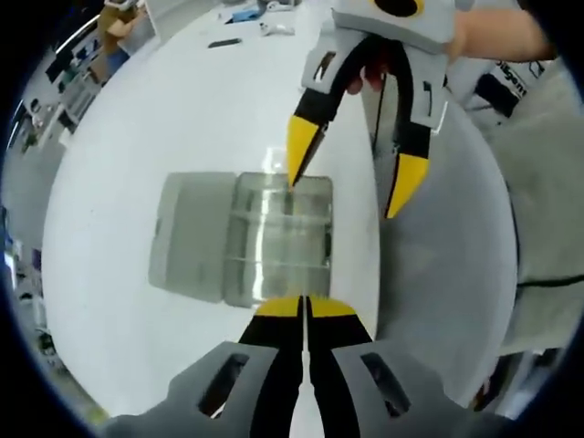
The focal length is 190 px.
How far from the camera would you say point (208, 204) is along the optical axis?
0.24m

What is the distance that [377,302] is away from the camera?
238 mm

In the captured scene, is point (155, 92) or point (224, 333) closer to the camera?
point (224, 333)

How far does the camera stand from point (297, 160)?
0.13 meters

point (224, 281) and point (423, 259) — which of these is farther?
point (423, 259)

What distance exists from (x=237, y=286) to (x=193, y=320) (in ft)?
0.32

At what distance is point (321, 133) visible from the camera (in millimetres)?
124

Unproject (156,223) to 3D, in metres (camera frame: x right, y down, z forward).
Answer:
(-0.201, 0.015, 0.214)

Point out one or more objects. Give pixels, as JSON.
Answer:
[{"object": "clear fixture box", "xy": [279, 242]}]

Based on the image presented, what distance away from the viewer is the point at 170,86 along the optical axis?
1.165ft

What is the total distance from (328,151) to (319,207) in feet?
0.33

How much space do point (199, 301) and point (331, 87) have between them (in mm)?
290

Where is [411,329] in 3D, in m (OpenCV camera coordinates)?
(0.154, 0.165, 0.202)

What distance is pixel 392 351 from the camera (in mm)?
49

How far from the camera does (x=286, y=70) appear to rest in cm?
36.6

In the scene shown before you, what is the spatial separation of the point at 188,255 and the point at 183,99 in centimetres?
36.0

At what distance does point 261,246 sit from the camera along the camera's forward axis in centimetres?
25.3

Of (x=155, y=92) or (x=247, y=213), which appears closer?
(x=247, y=213)
